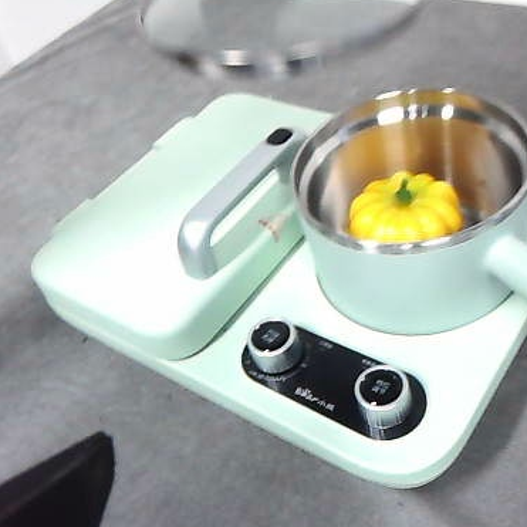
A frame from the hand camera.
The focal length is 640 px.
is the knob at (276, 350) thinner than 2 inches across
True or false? True
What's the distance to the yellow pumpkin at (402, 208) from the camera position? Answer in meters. 0.434 meters
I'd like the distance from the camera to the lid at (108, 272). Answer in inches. 18.2 inches
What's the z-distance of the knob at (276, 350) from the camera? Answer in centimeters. 41.0 centimeters
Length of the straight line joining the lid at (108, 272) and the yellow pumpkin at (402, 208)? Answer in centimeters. 21.5 centimeters
